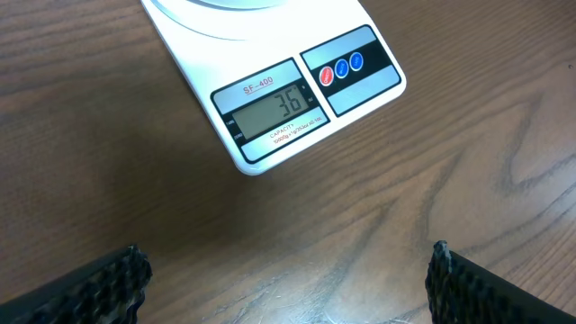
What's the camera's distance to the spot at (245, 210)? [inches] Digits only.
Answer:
7.7
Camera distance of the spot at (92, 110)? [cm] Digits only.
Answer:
19.8
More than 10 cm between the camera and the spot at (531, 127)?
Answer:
yes
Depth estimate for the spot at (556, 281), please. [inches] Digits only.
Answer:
8.6
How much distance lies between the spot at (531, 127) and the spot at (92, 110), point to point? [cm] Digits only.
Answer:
35.5
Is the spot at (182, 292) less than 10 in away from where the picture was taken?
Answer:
yes
